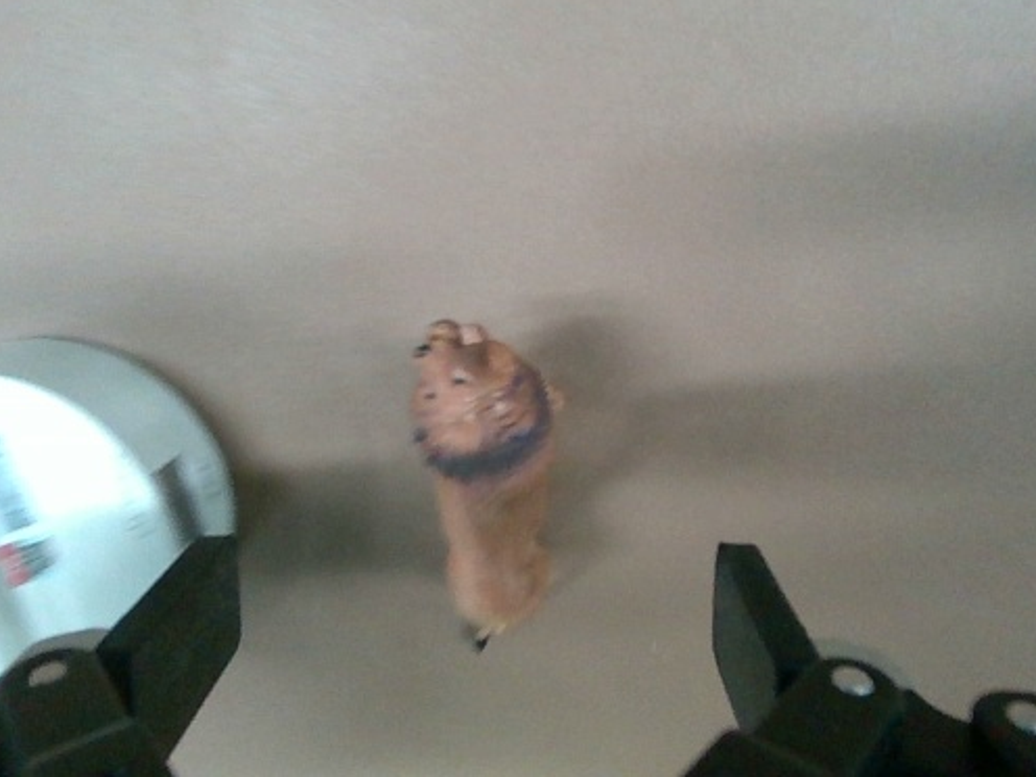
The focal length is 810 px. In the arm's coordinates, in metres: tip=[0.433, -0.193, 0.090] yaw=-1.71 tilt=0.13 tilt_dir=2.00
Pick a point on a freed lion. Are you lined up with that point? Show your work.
Freed lion: pixel (483, 475)
Where the gripper would land: (508, 496)
Error right in the picture ~ -0.005 m
Error up in the picture ~ 0.010 m
Picture right, in the arm's axes = (cos(yaw), sin(yaw)) = (cos(-1.71), sin(-1.71)) = (-0.139, -0.990)
Picture up, in the arm's axes = (-sin(yaw), cos(yaw)) = (0.990, -0.139)
Move = error right * picture right + error up * picture up = -0.005 * (-0.139, -0.990) + 0.010 * (0.990, -0.139) = (0.011, 0.004) m
Target = tip + move = (0.433, -0.193) + (0.011, 0.004) = (0.444, -0.189) m
Length of the move = sqrt(0.011**2 + 0.004**2) = 0.012 m
Lined up (within 0.02 m)? 0.012 < 0.02, so yes
